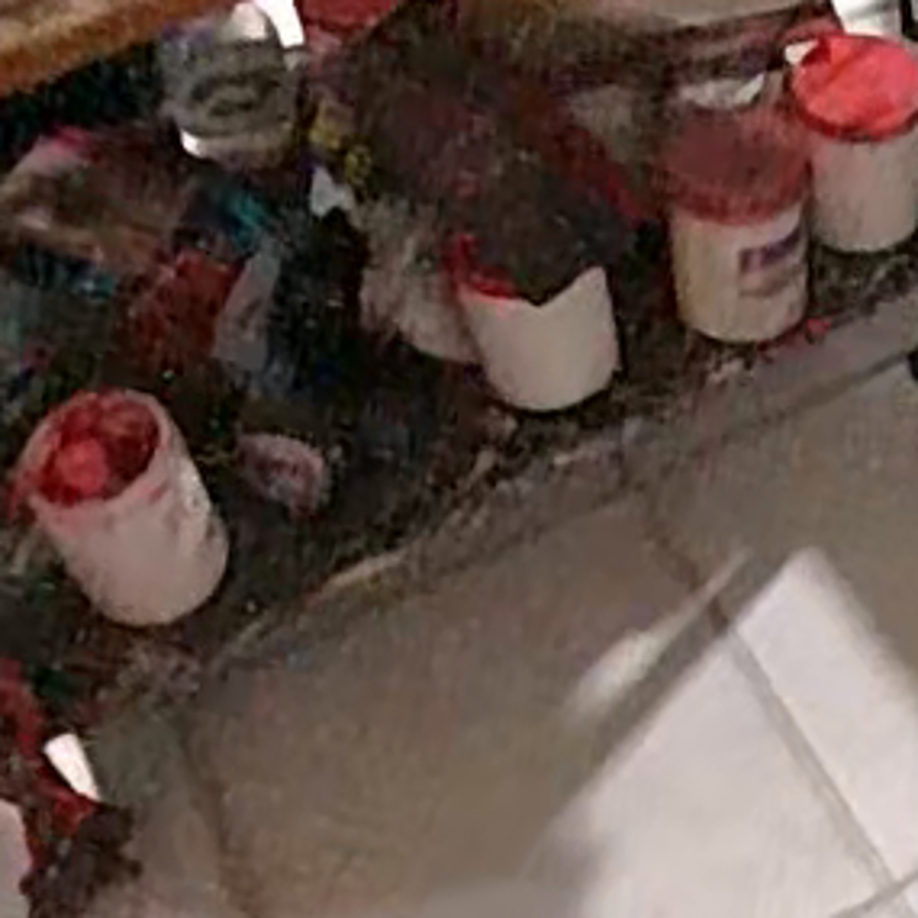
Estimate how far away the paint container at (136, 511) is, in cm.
126.4
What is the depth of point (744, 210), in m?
1.394
